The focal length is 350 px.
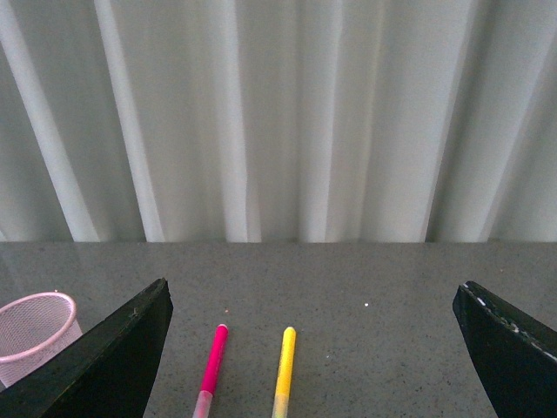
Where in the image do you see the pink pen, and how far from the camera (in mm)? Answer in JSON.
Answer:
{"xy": [211, 370], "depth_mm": 396}

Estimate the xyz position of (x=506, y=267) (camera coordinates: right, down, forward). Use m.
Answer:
(0.379, 0.091, 0.573)

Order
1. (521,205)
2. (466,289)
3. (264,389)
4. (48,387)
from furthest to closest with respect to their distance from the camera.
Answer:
(521,205)
(264,389)
(466,289)
(48,387)

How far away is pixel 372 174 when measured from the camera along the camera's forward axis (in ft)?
2.025

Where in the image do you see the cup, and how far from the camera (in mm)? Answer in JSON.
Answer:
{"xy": [35, 331], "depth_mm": 372}

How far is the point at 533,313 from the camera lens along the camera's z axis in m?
0.482

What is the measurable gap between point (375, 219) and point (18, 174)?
0.660m

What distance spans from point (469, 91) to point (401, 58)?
0.403 feet

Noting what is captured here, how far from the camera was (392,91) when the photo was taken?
53.7cm

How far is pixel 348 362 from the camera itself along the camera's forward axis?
414 millimetres

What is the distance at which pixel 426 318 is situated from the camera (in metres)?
0.474

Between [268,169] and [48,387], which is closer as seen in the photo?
[48,387]

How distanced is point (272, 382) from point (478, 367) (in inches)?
13.55

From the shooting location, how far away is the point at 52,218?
68.2 centimetres

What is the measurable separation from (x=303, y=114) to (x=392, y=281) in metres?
0.300

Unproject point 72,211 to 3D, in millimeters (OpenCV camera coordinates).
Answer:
(-373, -4, 623)

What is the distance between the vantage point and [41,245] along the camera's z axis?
644 millimetres

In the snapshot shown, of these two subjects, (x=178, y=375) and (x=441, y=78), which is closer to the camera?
(x=178, y=375)

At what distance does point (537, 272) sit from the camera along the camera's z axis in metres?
0.560
